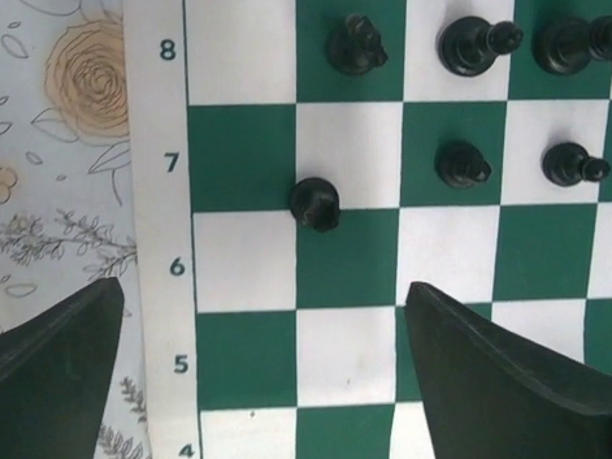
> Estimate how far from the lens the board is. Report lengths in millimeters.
206 mm
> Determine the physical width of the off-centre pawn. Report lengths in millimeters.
17 mm
